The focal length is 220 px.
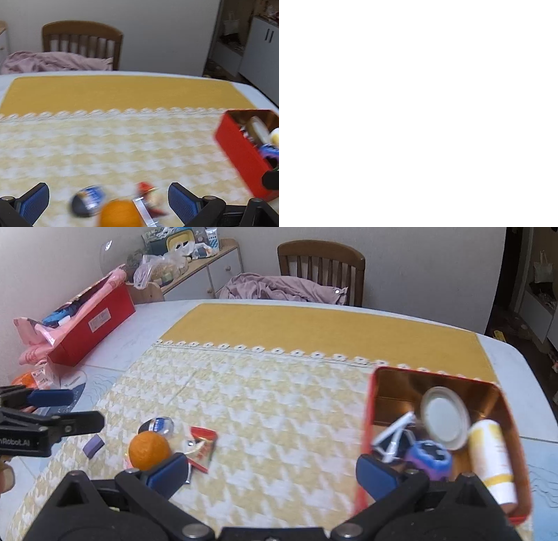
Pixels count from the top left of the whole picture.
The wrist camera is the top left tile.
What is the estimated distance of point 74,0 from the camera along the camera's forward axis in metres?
1.01

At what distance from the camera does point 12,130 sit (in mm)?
349

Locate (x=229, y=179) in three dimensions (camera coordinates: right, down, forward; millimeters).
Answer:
(161, 110, 345)

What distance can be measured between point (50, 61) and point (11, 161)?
764mm

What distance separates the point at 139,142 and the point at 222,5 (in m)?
3.09

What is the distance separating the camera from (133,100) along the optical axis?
0.49 metres

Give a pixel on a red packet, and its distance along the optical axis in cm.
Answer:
(148, 199), 27.5 cm

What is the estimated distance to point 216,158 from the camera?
38.3cm

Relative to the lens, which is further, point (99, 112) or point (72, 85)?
point (72, 85)

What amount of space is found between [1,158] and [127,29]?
107.2 centimetres

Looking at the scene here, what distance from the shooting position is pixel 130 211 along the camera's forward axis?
0.707 ft

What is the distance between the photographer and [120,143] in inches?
14.70

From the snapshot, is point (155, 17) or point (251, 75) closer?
point (155, 17)

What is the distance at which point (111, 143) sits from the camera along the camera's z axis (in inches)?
14.55

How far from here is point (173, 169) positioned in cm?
34.4

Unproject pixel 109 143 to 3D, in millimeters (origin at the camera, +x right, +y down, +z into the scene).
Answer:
(-52, 52, 367)

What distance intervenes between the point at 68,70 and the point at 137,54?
49.1 centimetres

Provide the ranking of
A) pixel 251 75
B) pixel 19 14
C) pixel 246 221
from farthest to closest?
1. pixel 251 75
2. pixel 19 14
3. pixel 246 221
